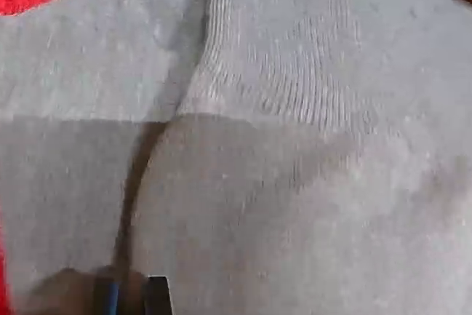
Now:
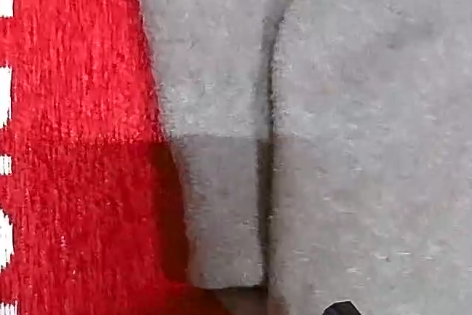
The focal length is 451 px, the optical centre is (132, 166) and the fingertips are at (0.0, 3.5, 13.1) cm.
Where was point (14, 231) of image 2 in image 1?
out of view
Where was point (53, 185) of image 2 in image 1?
out of view
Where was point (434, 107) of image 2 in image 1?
[345, 248]
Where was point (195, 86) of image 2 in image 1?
[42, 262]
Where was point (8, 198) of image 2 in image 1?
out of view
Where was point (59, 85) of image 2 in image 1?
out of view
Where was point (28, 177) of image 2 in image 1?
out of view
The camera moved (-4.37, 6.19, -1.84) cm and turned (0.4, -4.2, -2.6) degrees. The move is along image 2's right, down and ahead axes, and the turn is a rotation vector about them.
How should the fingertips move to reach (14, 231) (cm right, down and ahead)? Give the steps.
Match in image 1: out of view, so can't triangulate
Depth by eye ≈ 16.2 cm
Right of the camera = (x - centre x) × depth / focal length = (14 - 132) × 16.2 / 451 = -4.2 cm
Down from the camera = (y - centre y) × depth / focal length = (231 - 166) × 16.2 / 451 = 2.3 cm
From the fingertips = (right, down, depth) - fingertips = (-4.2, 2.3, 16.2) - (0.0, 3.5, 13.1) = (-4.2, -1.2, 3.1) cm
Between the fingers? no
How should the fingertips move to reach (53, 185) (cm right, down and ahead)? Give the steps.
Match in image 1: out of view, so can't triangulate
Depth by eye ≈ 16.7 cm
Right of the camera = (x - centre x) × depth / focal length = (53 - 132) × 16.7 / 451 = -2.9 cm
Down from the camera = (y - centre y) × depth / focal length = (185 - 166) × 16.7 / 451 = 0.7 cm
From the fingertips = (right, down, depth) - fingertips = (-2.9, 0.7, 16.7) - (0.0, 3.5, 13.1) = (-2.9, -2.8, 3.6) cm
Between the fingers? no
